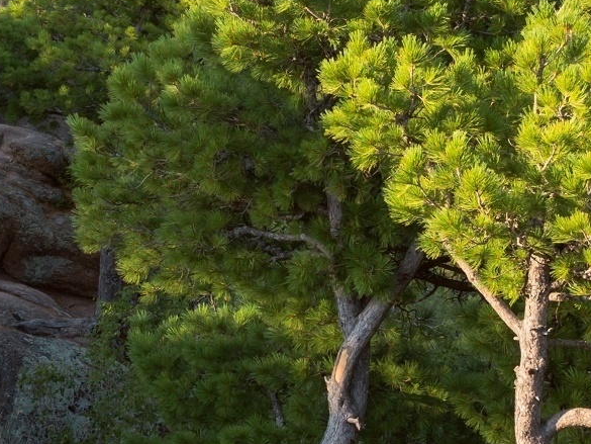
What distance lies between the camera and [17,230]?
22.9 meters

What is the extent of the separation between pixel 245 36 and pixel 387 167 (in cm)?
169

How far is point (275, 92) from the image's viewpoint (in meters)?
10.6

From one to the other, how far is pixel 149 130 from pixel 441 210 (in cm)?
311

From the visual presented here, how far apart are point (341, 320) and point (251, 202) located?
5.12 feet

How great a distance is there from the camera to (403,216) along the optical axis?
9.09 m

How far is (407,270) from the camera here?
35.8 ft

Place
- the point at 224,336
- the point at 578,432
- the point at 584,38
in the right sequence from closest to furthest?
the point at 584,38
the point at 578,432
the point at 224,336

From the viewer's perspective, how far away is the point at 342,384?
1085 cm

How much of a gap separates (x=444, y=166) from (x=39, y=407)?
34.2 ft

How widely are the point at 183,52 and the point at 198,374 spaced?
3.86 meters

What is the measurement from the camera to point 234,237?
11154mm

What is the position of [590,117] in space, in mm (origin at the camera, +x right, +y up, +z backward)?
(2084, 755, -8568)

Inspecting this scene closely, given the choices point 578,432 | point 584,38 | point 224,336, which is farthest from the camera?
point 224,336

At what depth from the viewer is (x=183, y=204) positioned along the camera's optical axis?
35.2ft

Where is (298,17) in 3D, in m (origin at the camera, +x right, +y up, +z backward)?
(0.01, 1.76, -9.86)

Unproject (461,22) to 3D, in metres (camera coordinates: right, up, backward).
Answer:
(1.47, 1.81, -10.61)

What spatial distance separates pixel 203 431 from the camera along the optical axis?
1257 centimetres

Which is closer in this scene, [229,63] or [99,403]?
[229,63]

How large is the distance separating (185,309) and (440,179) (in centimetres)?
995

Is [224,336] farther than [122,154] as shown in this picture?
Yes

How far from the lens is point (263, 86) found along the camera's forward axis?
10569 millimetres
